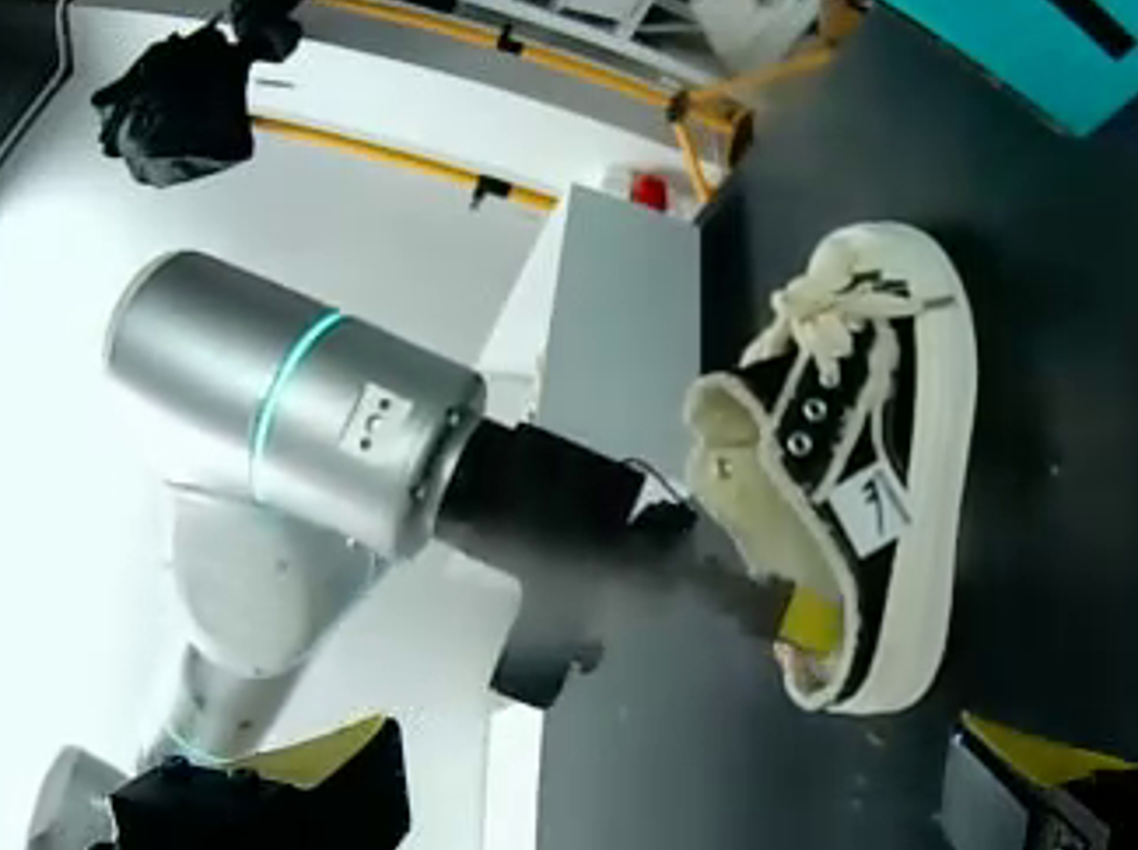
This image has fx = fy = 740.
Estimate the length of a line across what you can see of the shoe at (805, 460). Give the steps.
Real size ≈ 13.3 cm
Edge pixels: (692, 447), (960, 479)
Size in pixels = √((960 − 692)² + (479 − 447)²) = 270 px
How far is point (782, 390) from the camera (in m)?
0.33
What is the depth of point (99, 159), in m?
1.61
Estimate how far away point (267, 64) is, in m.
1.83
